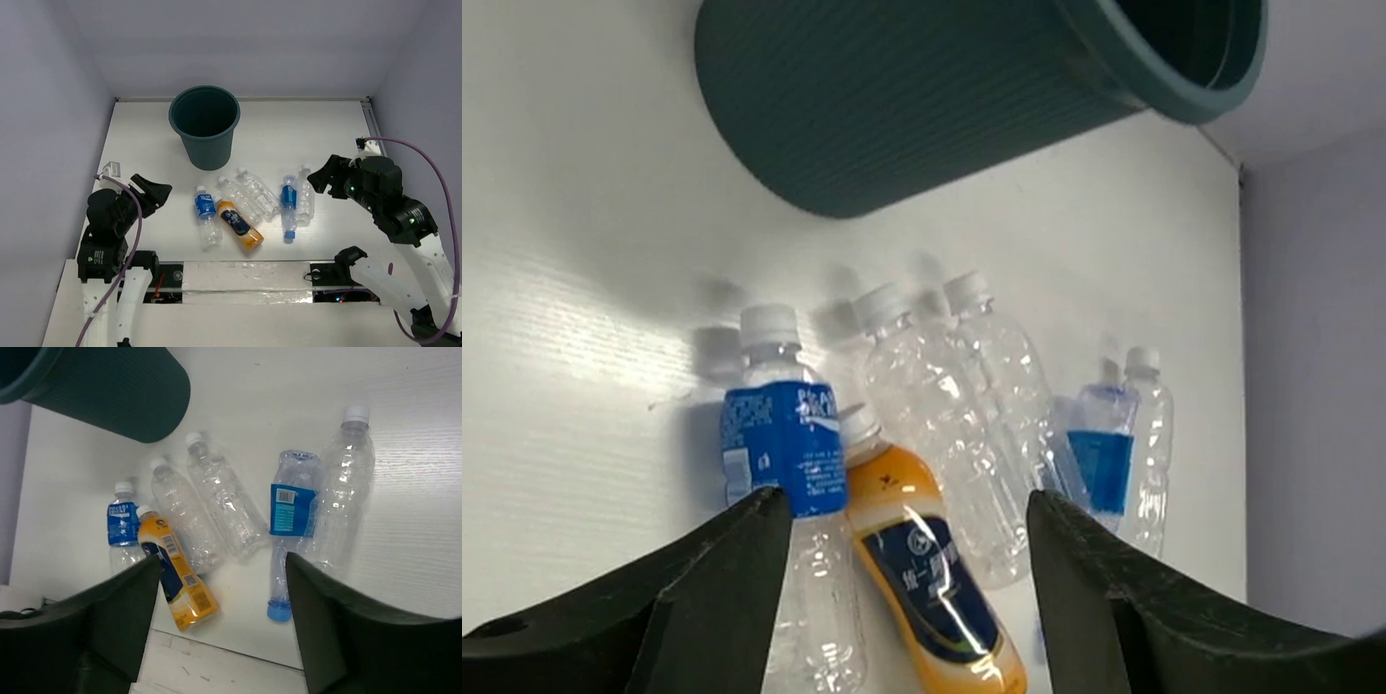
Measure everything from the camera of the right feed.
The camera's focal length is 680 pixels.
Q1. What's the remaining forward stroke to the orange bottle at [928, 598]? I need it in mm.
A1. 91 millimetres

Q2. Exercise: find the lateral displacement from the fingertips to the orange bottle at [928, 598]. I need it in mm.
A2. 4 millimetres to the right

